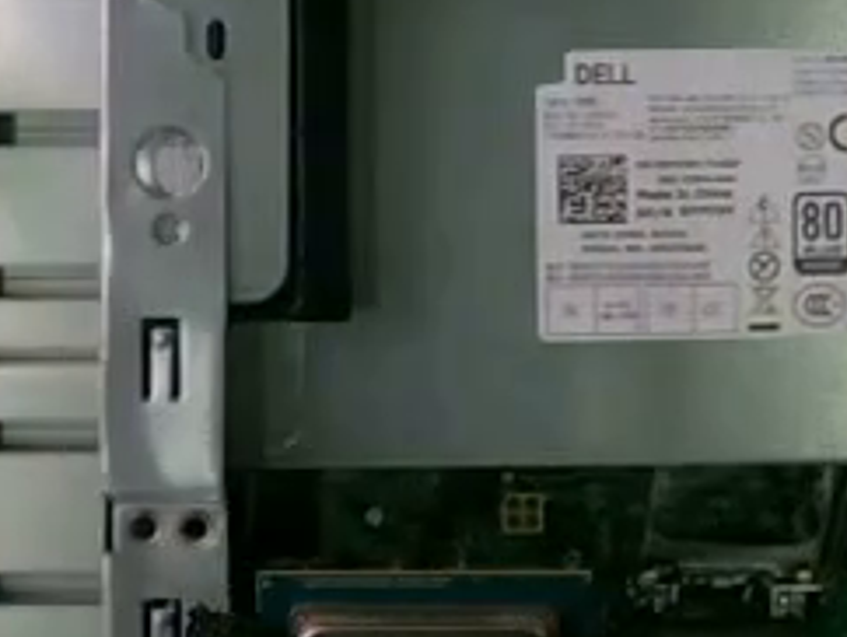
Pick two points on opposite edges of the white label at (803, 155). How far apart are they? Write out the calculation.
Actual span ≈ 4.1 cm
Endpoints: (802, 55), (806, 335)
Span in the image = √((806 − 802)² + (335 − 55)²) = 280 px
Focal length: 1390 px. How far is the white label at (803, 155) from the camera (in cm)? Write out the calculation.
Depth = focal length × actual span / span in the image = 1390 × 4.1 / 280 = 20.4 cm
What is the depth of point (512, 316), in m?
0.202
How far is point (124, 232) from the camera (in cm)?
18.7
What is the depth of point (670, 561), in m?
0.343
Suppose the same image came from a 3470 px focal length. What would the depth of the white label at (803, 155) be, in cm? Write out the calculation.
Depth = focal length × actual span / span in the image = 3470 × 4.1 / 280 = 50.8 cm
